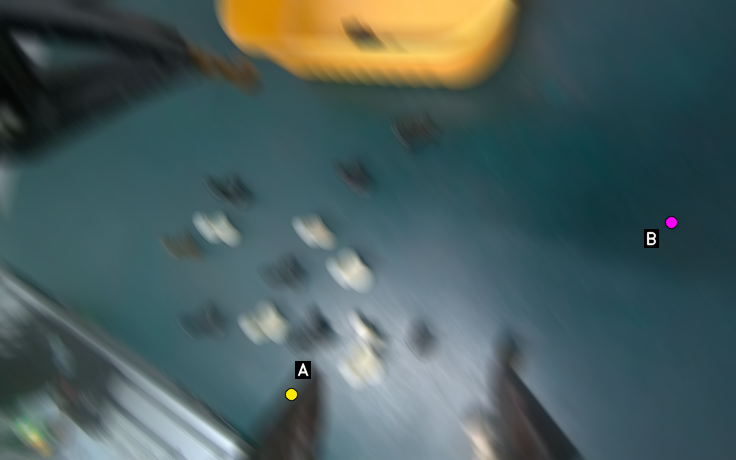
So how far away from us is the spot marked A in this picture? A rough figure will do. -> 8 cm.
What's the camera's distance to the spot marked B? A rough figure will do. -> 18 cm.
